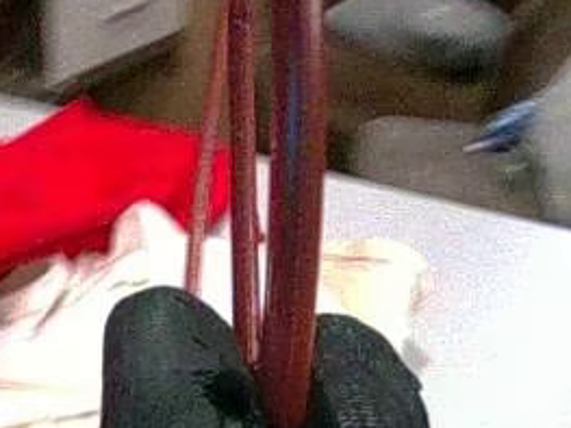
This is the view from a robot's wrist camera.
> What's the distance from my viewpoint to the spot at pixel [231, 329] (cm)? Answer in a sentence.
The depth is 8.3 cm.
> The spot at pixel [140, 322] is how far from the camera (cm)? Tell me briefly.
About 8.0 cm.
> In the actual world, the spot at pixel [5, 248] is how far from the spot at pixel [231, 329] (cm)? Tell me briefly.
Estimated: 25.9 cm.
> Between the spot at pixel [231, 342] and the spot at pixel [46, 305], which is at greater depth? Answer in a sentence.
It would be the spot at pixel [46, 305].
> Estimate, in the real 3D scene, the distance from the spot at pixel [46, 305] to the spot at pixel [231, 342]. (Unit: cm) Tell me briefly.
Straight line: 25.7 cm.
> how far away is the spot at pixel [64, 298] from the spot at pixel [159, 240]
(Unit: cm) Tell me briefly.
Straight line: 5.5 cm.
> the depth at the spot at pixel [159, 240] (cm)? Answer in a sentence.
Its depth is about 36.9 cm.
